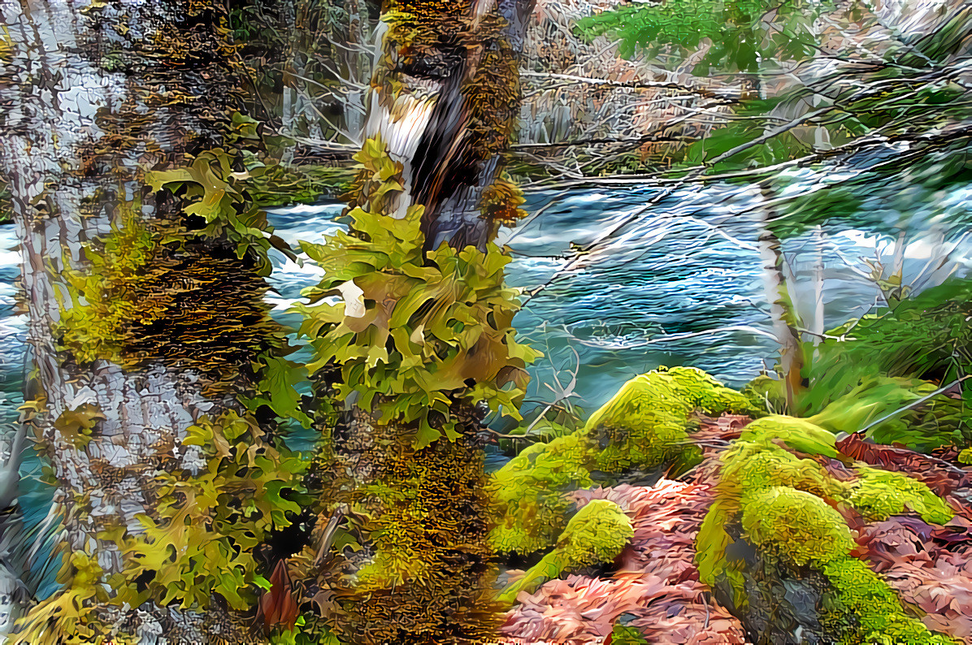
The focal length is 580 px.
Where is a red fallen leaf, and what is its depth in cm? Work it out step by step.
Pixel: (278, 600)
Edges: (276, 625), (281, 560)
Size in pixels = sqrt((281 - 276)^2 + (625 - 560)^2) = 65 px
Actual size ≈ 9.0 cm
Distance from the camera = focal length * actual size / size in pixels = 580 * 9.0 / 65 = 80.3 cm
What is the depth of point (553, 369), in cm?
103.2
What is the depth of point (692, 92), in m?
1.00
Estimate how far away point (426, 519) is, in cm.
79.8
